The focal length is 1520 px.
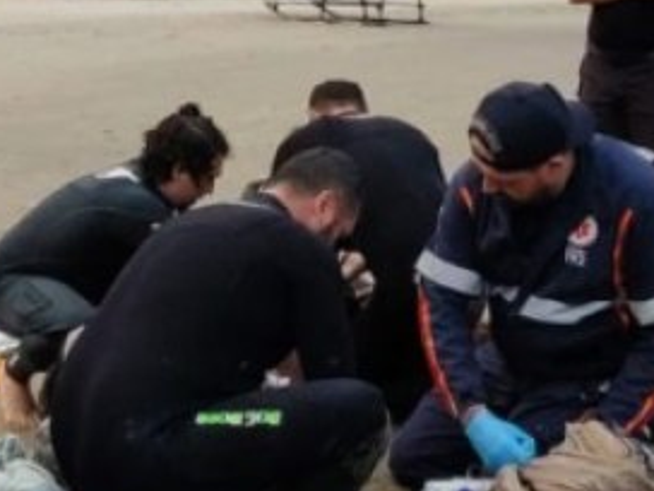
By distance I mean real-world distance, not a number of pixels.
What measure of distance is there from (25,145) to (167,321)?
634 centimetres

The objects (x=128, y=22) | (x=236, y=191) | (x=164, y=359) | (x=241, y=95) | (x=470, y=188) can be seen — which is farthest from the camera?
(x=128, y=22)

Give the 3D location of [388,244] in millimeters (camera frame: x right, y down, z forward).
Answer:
(183, -3, 4561)

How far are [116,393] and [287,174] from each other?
76cm

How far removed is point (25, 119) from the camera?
10.5 m

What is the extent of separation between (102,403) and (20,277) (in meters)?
1.36

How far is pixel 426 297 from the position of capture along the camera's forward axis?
4068 mm

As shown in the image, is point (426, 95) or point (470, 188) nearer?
point (470, 188)

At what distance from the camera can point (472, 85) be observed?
42.8 ft

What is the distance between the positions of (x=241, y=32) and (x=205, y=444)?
1498cm

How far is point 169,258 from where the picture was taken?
131 inches

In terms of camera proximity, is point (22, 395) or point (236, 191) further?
point (236, 191)

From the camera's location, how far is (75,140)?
957 cm

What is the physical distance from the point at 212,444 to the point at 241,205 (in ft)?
1.76

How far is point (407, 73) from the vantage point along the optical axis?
14.0 meters

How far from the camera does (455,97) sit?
1222 cm

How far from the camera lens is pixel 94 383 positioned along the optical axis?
327 cm

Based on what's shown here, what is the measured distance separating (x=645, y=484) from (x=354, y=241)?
1.44 metres

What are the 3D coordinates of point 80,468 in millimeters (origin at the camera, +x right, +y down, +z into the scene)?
(-544, 491, 3322)

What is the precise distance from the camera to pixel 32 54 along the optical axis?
14752 millimetres

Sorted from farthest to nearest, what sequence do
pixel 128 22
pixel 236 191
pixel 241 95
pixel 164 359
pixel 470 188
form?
pixel 128 22 → pixel 241 95 → pixel 236 191 → pixel 470 188 → pixel 164 359

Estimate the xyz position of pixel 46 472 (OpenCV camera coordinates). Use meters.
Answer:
(-0.75, 0.61, 4.01)

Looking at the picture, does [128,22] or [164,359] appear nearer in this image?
[164,359]
